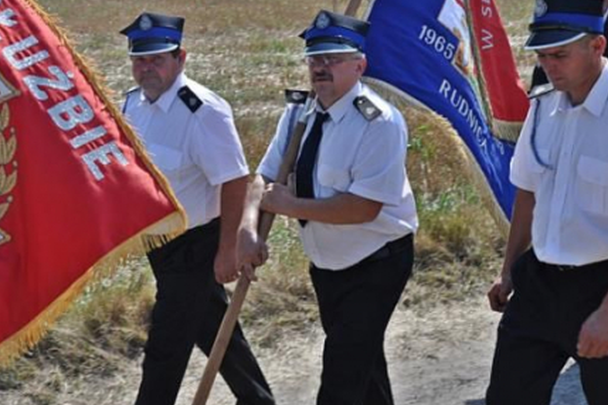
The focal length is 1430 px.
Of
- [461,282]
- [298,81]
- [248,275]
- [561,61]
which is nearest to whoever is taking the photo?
[561,61]

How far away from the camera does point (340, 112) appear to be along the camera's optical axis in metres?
5.31

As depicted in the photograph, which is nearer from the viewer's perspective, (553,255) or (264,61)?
(553,255)

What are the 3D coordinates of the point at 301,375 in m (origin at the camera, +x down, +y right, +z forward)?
(0.85, -0.01, 7.00)

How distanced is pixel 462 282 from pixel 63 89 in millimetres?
3956

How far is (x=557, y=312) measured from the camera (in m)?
4.74

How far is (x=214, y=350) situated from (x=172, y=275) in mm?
560

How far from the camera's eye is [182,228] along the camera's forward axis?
474 cm

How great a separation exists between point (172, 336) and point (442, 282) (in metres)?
2.52

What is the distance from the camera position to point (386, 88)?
638cm

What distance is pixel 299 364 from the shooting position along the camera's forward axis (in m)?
7.13

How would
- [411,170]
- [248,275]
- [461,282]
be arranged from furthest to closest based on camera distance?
[411,170] > [461,282] > [248,275]

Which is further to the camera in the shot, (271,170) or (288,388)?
(288,388)

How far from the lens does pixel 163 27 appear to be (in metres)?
5.93

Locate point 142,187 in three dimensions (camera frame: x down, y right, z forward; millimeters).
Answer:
(-49, -532, 4703)

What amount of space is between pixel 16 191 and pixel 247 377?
2.13 metres

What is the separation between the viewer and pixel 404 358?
722 cm

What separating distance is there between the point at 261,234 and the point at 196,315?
596mm

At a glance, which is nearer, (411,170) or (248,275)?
(248,275)

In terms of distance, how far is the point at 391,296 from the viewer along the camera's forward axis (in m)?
5.48

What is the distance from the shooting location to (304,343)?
737 cm

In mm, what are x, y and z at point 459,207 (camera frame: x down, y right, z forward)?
(31, 979, 8969)

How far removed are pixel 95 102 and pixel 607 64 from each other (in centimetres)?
168
